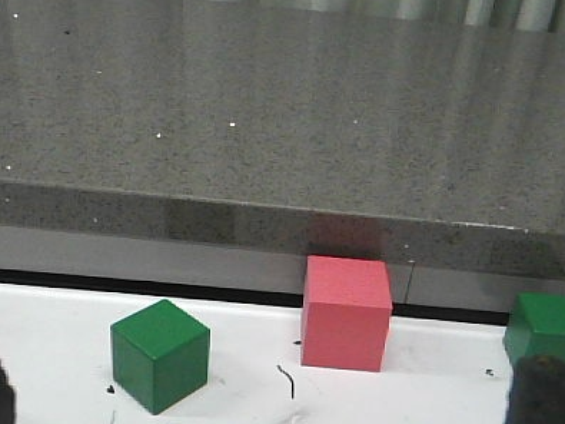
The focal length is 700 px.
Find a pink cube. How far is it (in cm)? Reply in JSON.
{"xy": [348, 307], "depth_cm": 48.9}
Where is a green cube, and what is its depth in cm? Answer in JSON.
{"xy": [160, 345], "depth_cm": 45.3}
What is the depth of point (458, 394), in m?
0.509
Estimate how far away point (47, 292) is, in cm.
56.9
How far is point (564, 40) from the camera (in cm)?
102.9
